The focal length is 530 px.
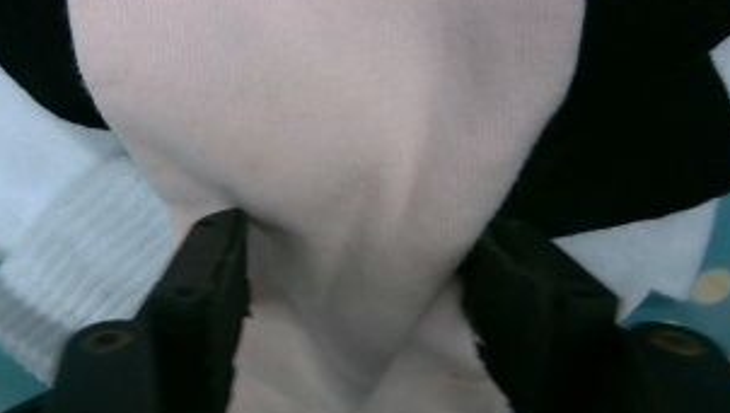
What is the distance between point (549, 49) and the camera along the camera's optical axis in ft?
0.262

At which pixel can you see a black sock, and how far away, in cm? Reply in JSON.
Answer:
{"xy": [646, 109], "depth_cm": 8.9}

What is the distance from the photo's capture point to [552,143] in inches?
3.58

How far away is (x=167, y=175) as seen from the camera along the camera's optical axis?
0.276 ft

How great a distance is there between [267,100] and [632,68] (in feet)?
0.185

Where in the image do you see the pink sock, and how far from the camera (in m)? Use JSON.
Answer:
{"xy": [332, 109], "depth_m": 0.076}

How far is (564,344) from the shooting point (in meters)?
0.071

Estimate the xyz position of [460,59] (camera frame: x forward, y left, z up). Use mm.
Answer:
(84, -15, 23)

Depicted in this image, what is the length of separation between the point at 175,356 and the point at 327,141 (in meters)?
0.036

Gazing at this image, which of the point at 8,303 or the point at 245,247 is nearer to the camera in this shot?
the point at 245,247

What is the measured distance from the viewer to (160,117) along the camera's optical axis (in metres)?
0.084

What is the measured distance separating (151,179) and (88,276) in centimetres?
4.6

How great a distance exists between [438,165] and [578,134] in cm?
2.9

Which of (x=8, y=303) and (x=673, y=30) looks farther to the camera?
(x=8, y=303)

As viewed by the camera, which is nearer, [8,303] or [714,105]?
[714,105]

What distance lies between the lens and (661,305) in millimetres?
124

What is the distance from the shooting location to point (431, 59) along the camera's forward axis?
0.085 metres

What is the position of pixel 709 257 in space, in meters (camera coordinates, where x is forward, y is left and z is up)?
(0.126, -0.077, -0.012)

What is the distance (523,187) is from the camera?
82 mm
